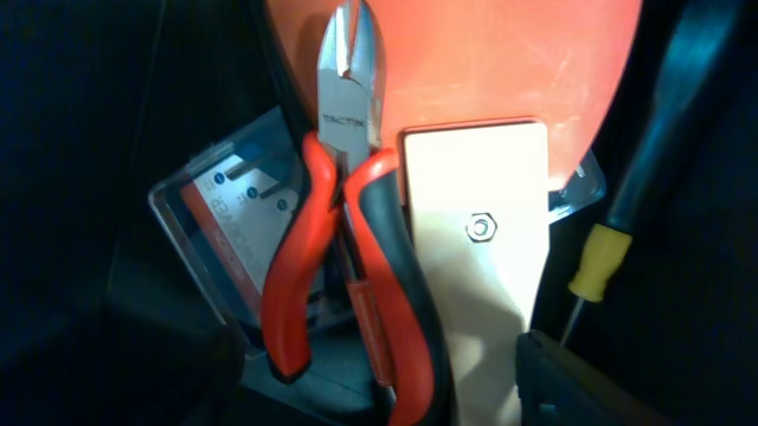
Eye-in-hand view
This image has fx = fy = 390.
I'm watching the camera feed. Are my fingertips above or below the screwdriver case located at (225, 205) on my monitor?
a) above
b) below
b
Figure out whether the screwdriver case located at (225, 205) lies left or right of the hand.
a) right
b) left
b
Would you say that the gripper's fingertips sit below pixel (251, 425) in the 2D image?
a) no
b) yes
a
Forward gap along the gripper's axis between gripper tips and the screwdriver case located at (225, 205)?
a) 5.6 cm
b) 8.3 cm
a
